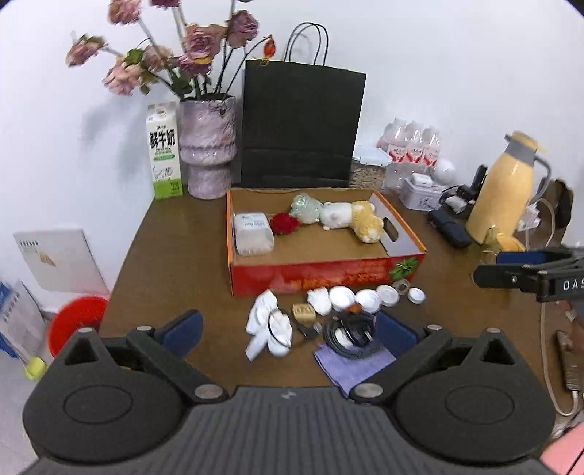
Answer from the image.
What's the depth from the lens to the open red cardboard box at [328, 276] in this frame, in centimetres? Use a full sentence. The depth of the open red cardboard box at [328, 276] is 41.2 centimetres.
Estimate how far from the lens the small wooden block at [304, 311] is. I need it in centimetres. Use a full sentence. The small wooden block at [304, 311] sits 39.0 centimetres from the camera.
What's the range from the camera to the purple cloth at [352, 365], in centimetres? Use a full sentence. The purple cloth at [352, 365] is at a depth of 32.8 centimetres.
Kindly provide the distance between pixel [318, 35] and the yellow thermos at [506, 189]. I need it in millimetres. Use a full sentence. The estimated distance from the yellow thermos at [506, 189] to pixel [318, 35] is 586 millimetres.
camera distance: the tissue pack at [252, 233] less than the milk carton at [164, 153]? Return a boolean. True
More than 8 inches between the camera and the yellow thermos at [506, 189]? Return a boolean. True
